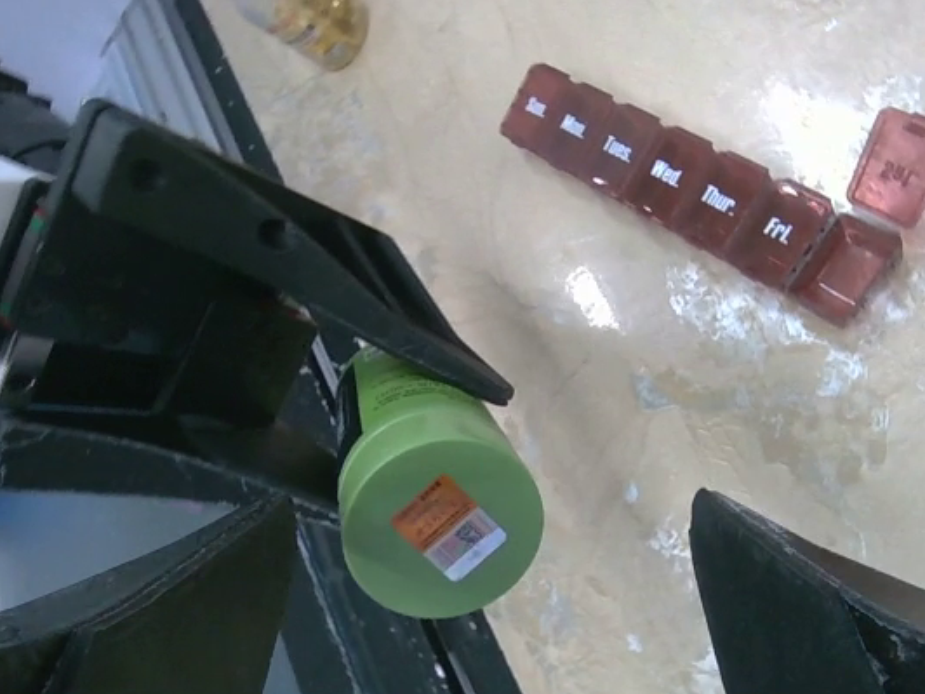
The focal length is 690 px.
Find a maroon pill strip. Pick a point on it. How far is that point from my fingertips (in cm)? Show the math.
Where the fingertips would meet: pixel (490, 507), depth ≈ 14.9 cm
Maroon pill strip: pixel (774, 230), depth ≈ 27.2 cm
Ahead = object depth − fingertip depth = 27.2 − 14.9 = 12.3 cm
Right of the fingertips ≈ 11.2 cm
Down from the fingertips ≈ -9.5 cm
Distance = √(ahead² + right² + down²) = √(12.3² + 11.2² + (-9.5)²) = 19.2 cm
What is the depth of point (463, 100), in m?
0.397
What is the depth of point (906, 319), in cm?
26.5
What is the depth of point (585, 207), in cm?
34.8
